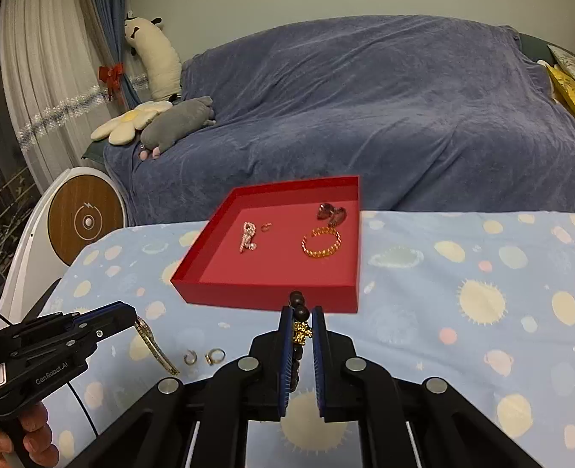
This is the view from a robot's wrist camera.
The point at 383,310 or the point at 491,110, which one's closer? The point at 383,310
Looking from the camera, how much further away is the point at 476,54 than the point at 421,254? 49.2 centimeters
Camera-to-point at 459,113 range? 73.7 centimeters
